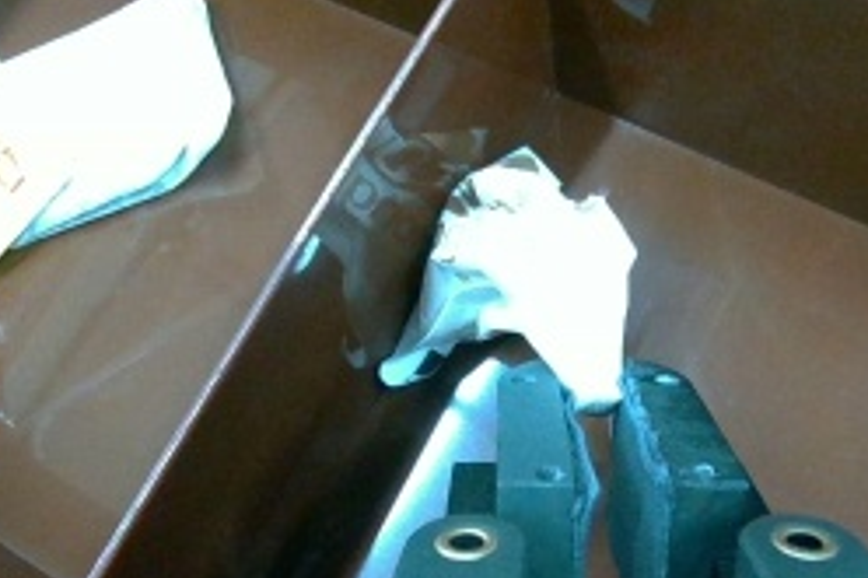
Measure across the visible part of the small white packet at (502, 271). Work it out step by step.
Physical size ≈ 2.6 cm
Endpoints: (429, 262), (623, 287)
Size in pixels = √((623 - 429)² + (287 - 262)²) = 196 px
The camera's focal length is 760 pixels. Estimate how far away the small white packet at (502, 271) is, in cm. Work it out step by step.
Depth = focal length × physical size / size in pixels = 760 × 2.6 / 196 = 10.1 cm
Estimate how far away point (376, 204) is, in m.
0.10
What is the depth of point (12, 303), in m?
0.15
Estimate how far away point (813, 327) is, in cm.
13.0
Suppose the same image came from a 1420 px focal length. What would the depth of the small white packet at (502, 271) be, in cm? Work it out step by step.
Depth = focal length × physical size / size in pixels = 1420 × 2.6 / 196 = 18.8 cm
